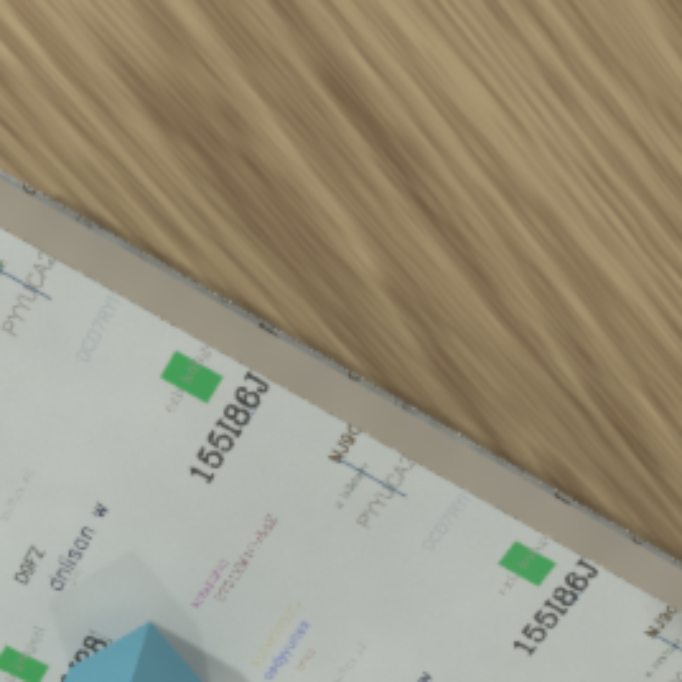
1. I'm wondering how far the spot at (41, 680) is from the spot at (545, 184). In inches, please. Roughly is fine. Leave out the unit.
7
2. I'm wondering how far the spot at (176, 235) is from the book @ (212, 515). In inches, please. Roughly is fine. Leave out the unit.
3
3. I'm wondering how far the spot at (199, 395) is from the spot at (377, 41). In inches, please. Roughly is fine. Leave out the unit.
3
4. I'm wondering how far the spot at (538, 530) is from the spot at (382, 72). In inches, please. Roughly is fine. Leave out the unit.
4
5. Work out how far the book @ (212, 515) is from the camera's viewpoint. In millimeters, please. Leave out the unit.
242
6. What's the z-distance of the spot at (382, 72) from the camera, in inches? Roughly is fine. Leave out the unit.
10
